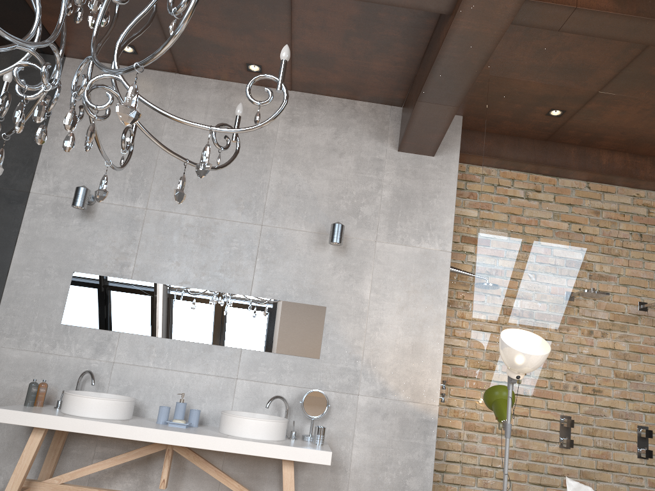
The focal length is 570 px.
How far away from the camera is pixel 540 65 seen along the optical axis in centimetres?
375

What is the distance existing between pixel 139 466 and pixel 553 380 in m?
2.76

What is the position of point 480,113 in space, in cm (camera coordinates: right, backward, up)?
(121, -447, 104)

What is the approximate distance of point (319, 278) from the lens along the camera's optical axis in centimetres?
418

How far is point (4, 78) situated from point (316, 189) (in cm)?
230

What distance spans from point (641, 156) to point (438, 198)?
55.2 inches

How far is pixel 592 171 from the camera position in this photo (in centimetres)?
382

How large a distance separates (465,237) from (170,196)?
2.41 meters

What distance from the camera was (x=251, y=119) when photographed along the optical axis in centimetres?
444

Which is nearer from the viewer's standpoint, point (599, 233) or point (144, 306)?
point (599, 233)

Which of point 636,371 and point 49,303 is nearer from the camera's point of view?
point 636,371

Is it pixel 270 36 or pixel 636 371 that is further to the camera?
pixel 270 36

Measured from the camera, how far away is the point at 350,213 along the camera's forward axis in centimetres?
431

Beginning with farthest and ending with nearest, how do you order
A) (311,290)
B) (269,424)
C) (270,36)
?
(311,290)
(270,36)
(269,424)

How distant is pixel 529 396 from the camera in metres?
3.46

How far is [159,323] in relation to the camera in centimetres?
404

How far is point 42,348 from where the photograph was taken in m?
3.96

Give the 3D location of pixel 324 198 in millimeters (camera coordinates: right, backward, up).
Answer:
(-22, -4325, 358)

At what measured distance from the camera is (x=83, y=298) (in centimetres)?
404

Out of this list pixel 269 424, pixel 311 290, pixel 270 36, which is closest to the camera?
pixel 269 424

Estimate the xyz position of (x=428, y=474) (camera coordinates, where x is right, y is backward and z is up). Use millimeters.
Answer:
(696, -3920, -1585)

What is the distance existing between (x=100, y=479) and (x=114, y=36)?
10.1ft

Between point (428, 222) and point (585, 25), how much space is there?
177 cm
